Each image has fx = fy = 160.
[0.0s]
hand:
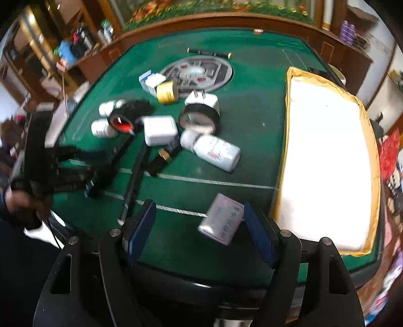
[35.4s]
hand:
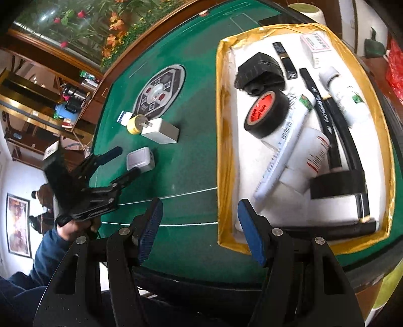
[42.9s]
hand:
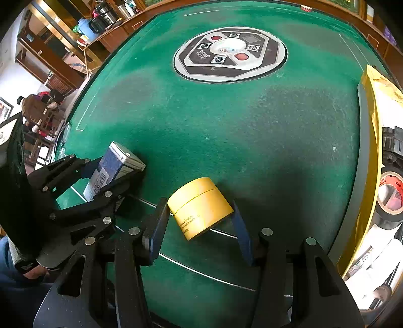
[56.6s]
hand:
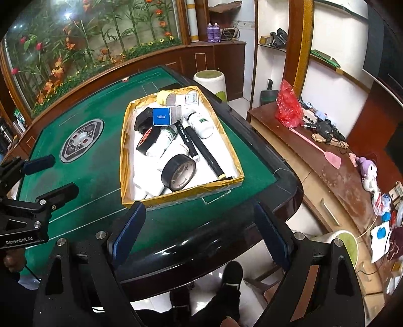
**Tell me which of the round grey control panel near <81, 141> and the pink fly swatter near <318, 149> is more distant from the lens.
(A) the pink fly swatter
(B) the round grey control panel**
A

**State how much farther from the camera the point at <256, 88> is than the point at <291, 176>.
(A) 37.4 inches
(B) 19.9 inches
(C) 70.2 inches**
A

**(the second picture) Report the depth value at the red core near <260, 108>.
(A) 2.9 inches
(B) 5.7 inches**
B

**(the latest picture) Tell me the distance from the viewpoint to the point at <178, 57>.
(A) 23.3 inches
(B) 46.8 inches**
B

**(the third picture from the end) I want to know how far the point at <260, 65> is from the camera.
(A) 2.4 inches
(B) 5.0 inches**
B

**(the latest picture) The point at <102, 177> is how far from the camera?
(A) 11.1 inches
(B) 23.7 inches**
A

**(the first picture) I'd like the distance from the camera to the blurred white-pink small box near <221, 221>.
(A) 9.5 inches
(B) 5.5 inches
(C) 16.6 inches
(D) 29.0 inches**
B

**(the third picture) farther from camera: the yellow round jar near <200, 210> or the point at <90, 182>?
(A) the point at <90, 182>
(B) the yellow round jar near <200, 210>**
A

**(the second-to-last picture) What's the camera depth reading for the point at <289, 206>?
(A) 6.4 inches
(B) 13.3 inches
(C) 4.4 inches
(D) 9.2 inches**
C

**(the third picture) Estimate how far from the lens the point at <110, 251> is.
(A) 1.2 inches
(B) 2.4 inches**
B

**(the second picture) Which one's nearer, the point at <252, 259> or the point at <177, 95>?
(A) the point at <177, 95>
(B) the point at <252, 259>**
B

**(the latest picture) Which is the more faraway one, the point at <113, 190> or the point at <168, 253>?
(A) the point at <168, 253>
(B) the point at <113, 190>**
B

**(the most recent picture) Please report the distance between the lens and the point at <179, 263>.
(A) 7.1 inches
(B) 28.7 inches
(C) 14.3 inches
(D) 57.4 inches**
A

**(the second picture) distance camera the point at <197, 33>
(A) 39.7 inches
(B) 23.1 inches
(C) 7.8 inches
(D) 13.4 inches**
D

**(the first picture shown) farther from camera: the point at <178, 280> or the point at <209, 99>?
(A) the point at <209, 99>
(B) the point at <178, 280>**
A

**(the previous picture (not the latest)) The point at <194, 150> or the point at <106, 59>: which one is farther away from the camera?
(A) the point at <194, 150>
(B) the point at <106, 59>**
B

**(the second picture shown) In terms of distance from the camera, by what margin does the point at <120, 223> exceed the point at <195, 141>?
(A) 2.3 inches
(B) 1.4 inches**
A

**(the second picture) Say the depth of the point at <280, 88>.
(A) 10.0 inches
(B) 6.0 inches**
B

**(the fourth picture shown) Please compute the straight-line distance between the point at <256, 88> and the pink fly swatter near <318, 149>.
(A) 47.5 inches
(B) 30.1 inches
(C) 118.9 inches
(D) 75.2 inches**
B

